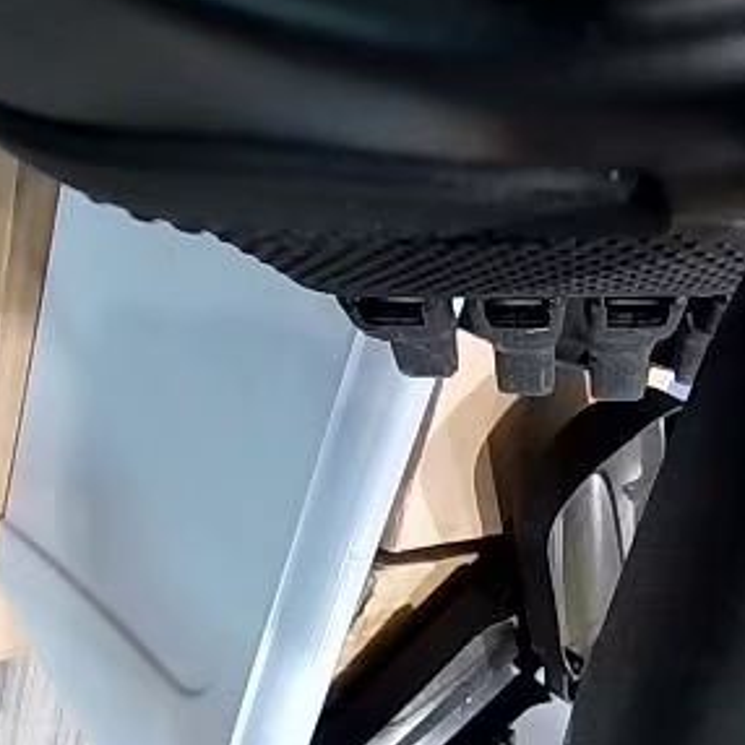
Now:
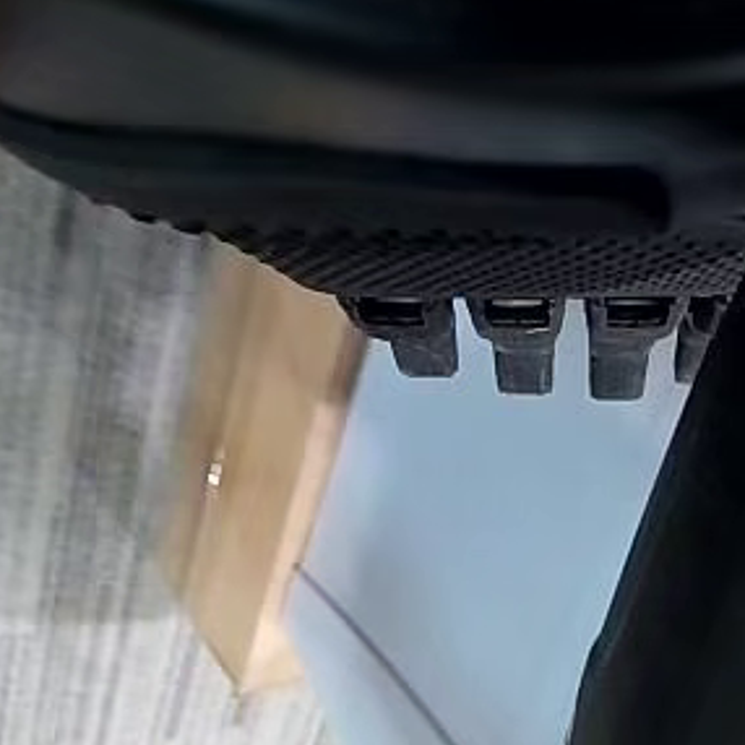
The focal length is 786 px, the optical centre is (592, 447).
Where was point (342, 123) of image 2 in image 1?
on the gripper
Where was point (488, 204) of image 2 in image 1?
on the gripper
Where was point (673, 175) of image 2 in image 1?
on the gripper
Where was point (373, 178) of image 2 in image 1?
on the gripper
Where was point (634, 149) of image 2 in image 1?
on the gripper
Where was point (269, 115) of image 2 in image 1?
on the gripper
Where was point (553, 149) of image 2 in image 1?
on the gripper
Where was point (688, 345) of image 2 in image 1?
on the gripper
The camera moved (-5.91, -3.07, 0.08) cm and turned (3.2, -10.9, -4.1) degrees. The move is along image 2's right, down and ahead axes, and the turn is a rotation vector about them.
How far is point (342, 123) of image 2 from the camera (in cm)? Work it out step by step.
Same point in image 1: it moves with the camera, so can't triangulate
Depth by eye ~ 6.1 cm
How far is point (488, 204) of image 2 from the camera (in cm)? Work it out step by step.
Same point in image 1: it moves with the camera, so can't triangulate
Depth by eye ~ 6.9 cm
